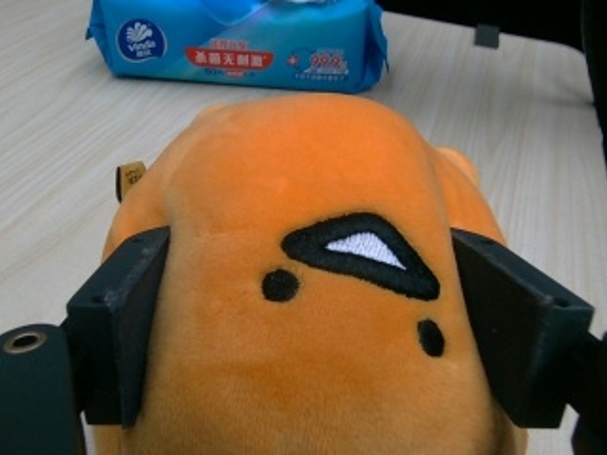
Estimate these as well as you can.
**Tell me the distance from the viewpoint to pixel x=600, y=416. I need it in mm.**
65 mm

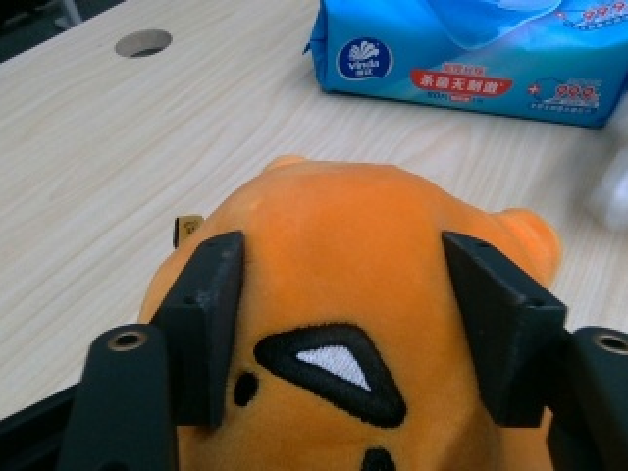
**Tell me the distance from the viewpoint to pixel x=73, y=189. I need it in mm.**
257 mm

